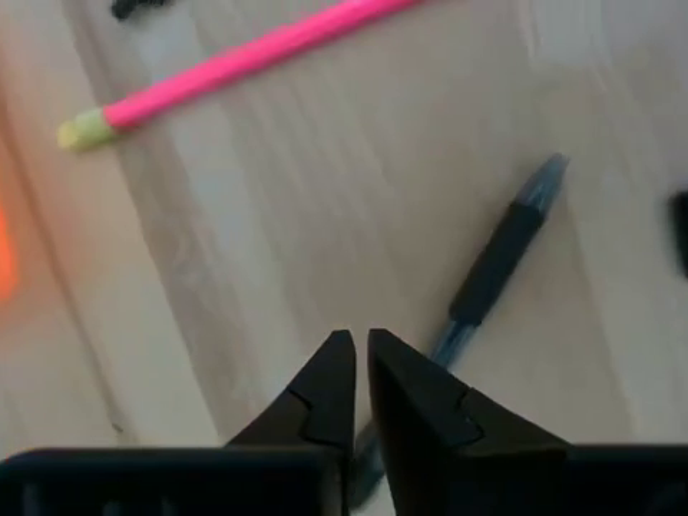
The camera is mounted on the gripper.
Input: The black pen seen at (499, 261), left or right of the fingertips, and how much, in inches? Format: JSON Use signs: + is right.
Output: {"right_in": 1.8}
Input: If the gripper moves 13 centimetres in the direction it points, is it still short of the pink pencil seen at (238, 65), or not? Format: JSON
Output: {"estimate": false}
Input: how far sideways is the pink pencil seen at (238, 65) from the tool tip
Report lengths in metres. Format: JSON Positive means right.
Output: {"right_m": -0.035}
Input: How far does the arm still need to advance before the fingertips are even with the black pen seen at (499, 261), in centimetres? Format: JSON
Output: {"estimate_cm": 3.7}
